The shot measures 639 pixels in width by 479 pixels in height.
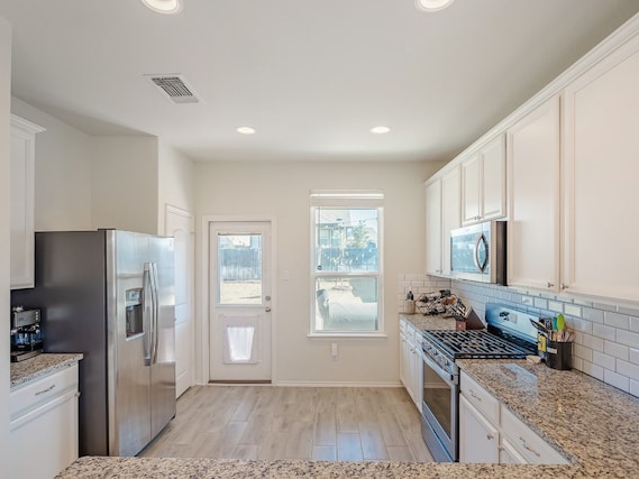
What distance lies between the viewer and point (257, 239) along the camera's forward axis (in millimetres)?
4557

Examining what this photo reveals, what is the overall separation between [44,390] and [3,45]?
1.83 meters

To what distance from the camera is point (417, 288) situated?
440 cm

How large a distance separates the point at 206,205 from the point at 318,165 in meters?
1.41

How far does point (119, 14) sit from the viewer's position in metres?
1.71

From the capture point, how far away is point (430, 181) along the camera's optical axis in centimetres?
412

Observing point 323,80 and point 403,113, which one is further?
point 403,113

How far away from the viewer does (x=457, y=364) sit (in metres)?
2.30

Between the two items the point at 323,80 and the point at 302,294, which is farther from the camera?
the point at 302,294

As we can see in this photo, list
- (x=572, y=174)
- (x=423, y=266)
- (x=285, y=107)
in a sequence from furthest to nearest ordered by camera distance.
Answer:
(x=423, y=266) → (x=285, y=107) → (x=572, y=174)

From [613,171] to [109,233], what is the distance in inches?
109

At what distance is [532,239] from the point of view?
204cm

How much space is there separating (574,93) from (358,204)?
2856mm

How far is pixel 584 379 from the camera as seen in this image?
6.35 ft

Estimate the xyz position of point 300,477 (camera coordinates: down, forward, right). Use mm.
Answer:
(635, 1015, -51)

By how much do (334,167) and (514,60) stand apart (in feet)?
8.39

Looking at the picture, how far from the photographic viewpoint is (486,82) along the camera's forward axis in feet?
7.77

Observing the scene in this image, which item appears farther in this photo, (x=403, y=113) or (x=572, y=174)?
(x=403, y=113)

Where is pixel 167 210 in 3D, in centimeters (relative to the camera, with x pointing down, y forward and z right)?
(-29, 373, -148)

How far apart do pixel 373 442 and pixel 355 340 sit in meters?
1.38

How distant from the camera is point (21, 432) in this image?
2.05 meters

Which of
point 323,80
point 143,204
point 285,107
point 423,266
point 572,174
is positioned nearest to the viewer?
point 572,174

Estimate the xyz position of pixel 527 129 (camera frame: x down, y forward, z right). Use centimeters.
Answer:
(-62, 211, 116)
